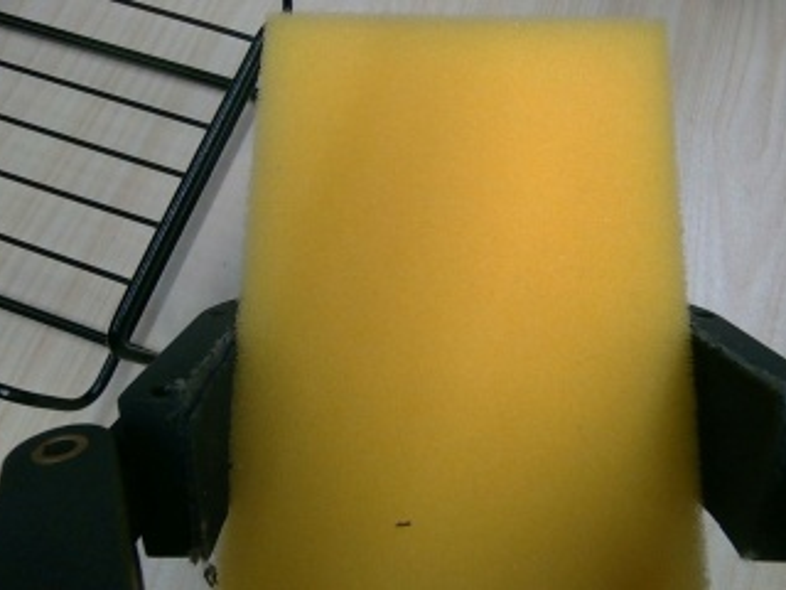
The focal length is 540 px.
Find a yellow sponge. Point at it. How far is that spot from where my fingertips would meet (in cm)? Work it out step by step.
Where the fingertips would meet: at (450, 330), depth: about 11.4 cm
Yellow sponge: at (465, 421), depth: about 7.6 cm
Ahead = object depth - fingertip depth = 7.6 - 11.4 = -3.8 cm
Right of the fingertips: about -0.1 cm
Down from the fingertips: about 1.0 cm
Distance = sqrt(ahead^2 + right^2 + down^2) = sqrt((-3.8)^2 + (-0.1)^2 + 1.0^2) = 3.9 cm
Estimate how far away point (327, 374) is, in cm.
7.7
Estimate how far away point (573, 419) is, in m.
0.08
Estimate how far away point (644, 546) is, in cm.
7.5
